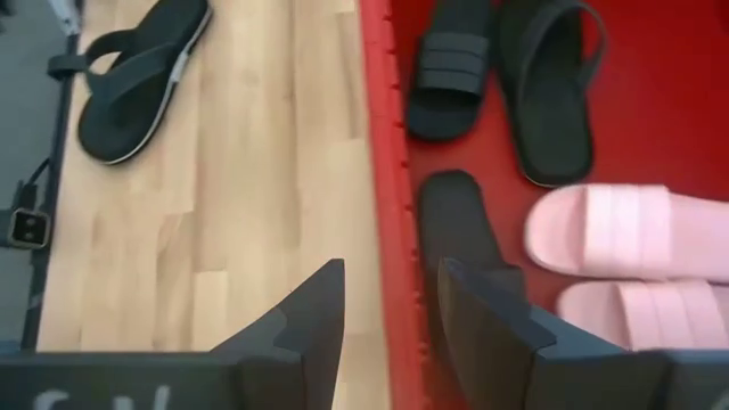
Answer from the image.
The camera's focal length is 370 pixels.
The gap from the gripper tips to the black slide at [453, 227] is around 0.306 m.
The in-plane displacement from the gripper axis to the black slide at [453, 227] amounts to 0.089 m right and 0.106 m down.
